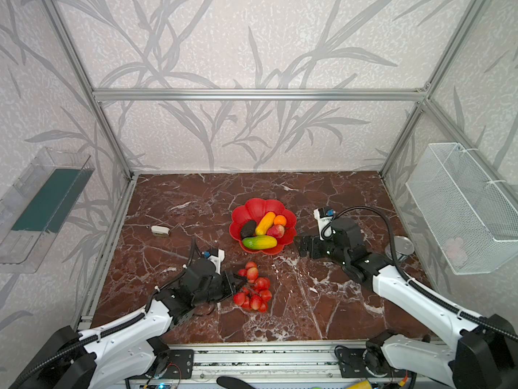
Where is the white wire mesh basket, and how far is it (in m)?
(468, 231), 0.792 m
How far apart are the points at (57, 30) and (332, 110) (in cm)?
94.0
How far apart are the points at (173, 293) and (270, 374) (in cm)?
37.0
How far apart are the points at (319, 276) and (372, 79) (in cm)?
72.0
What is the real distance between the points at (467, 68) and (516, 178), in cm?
37.3
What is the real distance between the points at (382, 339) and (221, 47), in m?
0.950
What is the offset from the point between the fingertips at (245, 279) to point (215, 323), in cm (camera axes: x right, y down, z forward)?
-9.3, 14.0, 1.1
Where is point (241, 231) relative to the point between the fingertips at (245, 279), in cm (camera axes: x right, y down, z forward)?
-1.4, -12.3, 16.7
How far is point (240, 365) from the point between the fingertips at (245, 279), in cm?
23.5
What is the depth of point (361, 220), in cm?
107.8
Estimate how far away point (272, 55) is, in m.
0.888
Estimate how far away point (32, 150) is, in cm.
72.6
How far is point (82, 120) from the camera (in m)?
0.944
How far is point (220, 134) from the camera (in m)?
1.126
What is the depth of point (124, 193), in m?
1.214
